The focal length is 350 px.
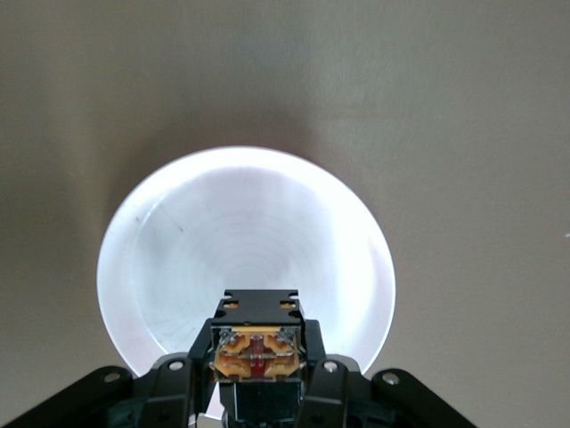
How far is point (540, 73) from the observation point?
196 millimetres

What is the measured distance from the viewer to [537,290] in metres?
0.228

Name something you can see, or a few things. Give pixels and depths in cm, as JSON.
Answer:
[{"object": "plate", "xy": [240, 241], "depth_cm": 21.9}, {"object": "orange switch", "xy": [256, 345], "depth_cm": 12.5}]

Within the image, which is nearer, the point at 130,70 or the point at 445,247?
the point at 130,70

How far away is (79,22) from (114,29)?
20 millimetres

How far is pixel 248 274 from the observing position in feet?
0.735

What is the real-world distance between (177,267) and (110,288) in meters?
0.045

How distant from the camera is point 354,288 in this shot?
0.726 feet

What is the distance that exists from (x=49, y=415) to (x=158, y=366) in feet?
0.106

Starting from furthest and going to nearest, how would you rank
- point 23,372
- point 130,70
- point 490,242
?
point 23,372
point 490,242
point 130,70

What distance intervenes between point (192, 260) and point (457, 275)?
17.4 cm

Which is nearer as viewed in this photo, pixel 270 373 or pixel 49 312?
pixel 270 373

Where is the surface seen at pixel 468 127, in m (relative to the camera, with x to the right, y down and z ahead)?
(0.108, -0.053, 0.204)

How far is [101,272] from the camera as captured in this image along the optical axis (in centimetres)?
21.4

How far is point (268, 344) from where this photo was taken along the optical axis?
0.125 m

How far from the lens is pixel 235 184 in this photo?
0.207m

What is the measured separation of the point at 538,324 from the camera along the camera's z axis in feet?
0.768

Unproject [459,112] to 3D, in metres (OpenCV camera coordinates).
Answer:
(0.102, -0.061, 0.202)
